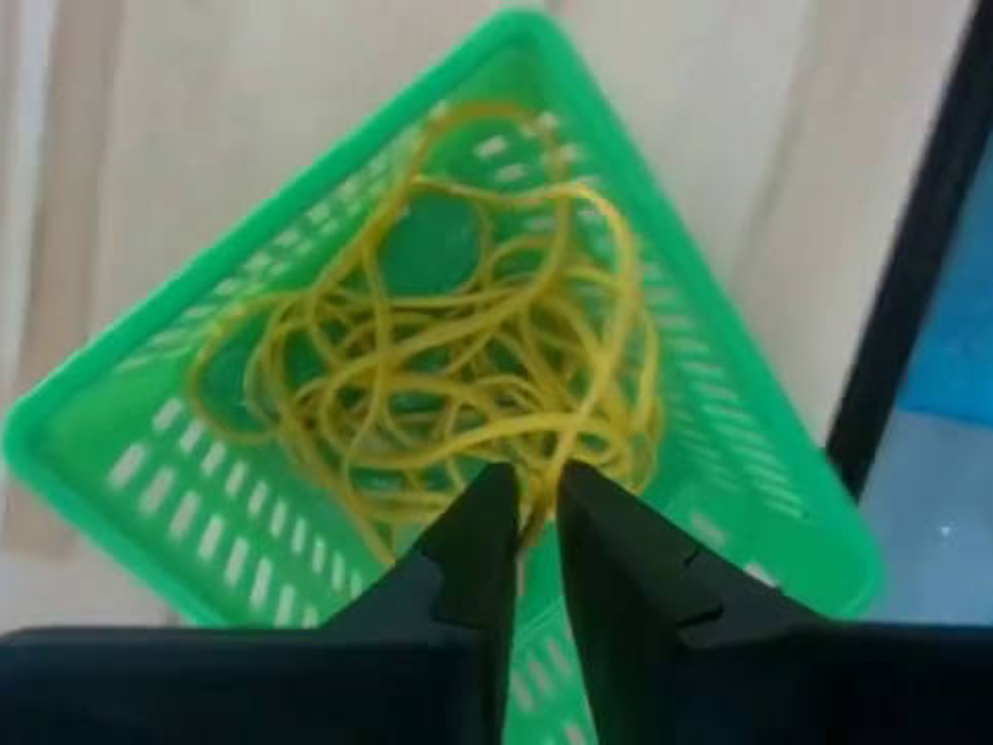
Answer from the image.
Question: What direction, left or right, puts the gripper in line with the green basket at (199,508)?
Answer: Left.

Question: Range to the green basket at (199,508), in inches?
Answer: ~5.4 in.

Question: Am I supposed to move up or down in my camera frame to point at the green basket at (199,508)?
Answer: Down.

